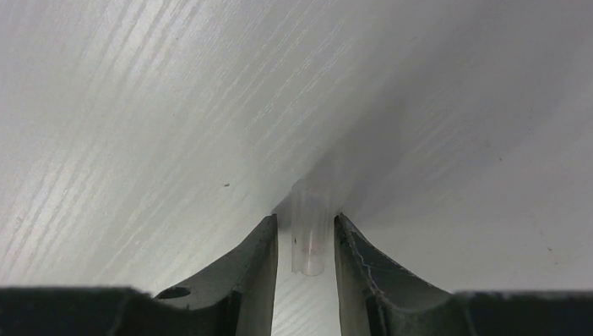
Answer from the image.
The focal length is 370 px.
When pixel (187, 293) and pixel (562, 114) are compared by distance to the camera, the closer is pixel (187, 293).
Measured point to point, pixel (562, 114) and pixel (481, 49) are 39 mm apart.
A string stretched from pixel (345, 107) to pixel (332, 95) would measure 7 mm.
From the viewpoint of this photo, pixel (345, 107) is 128 mm away.
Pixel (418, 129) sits 130 mm from the camera.
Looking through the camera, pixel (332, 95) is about 127 mm away.
